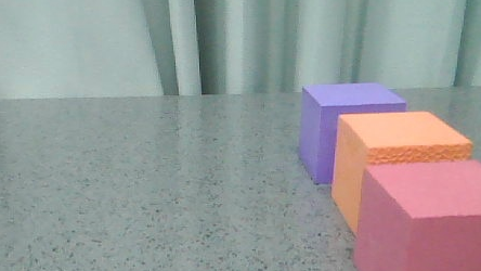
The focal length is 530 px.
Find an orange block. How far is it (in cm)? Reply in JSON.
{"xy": [373, 139], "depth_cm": 30.2}
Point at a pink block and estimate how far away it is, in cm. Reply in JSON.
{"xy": [447, 242], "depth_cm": 22.5}
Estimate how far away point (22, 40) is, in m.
0.590
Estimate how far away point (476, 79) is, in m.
0.656
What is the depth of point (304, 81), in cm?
63.9
